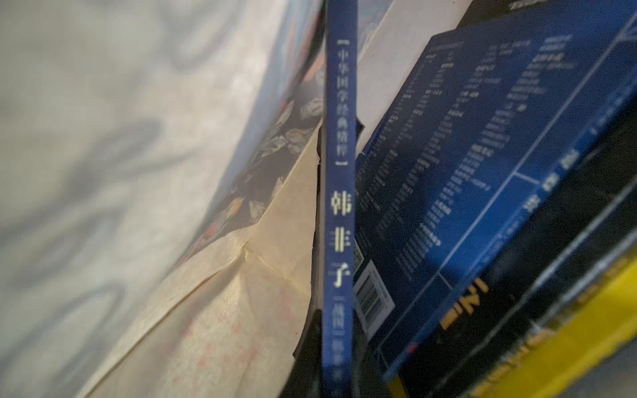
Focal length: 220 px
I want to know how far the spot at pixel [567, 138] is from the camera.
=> ~7.2 centimeters
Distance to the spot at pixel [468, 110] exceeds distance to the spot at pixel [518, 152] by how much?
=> ~2.8 centimeters
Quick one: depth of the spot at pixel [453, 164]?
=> ~10.9 centimeters
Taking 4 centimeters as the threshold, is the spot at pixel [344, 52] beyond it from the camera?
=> yep
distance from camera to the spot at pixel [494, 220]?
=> ~8.3 centimeters
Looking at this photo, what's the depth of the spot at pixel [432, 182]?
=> ~11.6 centimeters
